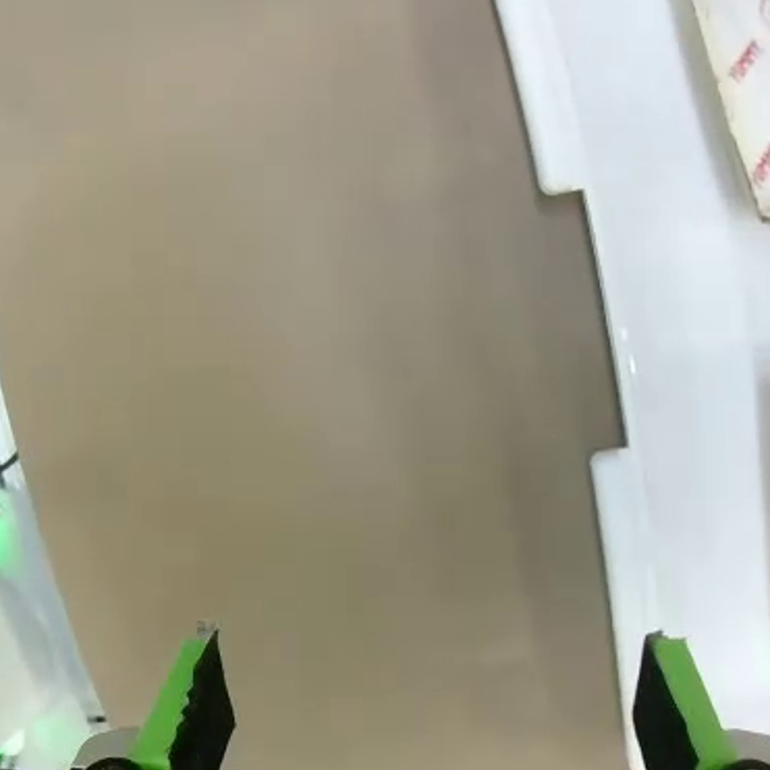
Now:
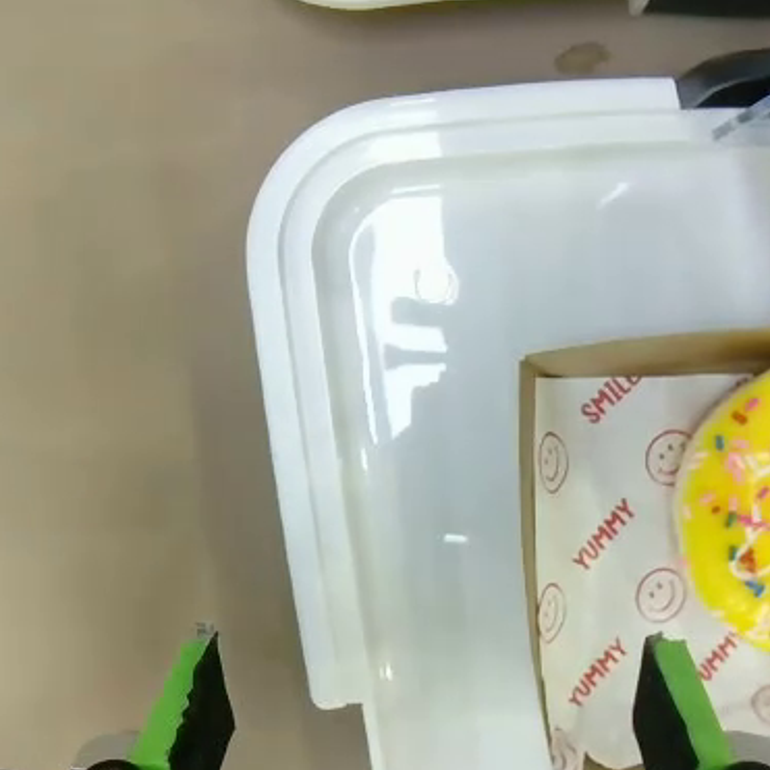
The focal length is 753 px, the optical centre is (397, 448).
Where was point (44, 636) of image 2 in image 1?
[257, 220]
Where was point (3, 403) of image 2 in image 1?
[226, 19]
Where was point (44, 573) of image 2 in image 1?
[262, 156]
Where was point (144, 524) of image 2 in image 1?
[365, 90]
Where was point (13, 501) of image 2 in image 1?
[233, 97]
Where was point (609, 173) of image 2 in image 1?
out of view
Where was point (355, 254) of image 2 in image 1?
out of view
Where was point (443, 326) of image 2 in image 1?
out of view
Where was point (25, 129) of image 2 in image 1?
out of view
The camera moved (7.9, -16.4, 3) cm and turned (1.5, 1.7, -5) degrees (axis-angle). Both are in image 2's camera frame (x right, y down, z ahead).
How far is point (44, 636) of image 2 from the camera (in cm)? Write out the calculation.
Match in image 1: (257, 220)
Lens distortion: too large to triangulate
Depth ≈ 26.5 cm
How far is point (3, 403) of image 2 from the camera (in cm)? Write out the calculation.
Match in image 1: (226, 19)
Lens distortion: too large to triangulate
Depth ≈ 24.9 cm
